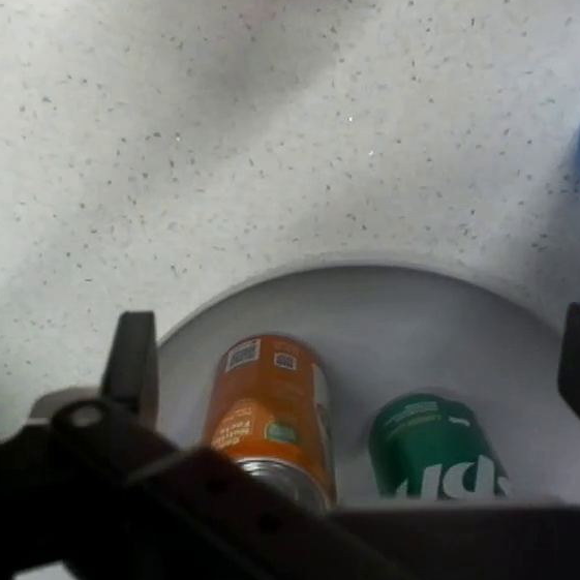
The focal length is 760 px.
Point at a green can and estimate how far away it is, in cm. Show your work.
Pixel: (437, 445)
Endpoints: (368, 446), (490, 446)
Apparent span = 490 − 368 = 122 px
Physical span ≈ 5.7 cm
Depth = focal length × physical span ÷ apparent span = 760 × 5.7 ÷ 122 = 35.5 cm
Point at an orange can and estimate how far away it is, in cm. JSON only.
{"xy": [269, 400], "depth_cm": 31.0}
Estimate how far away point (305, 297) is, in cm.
36.0
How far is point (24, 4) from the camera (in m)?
0.323
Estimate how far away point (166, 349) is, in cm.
37.4
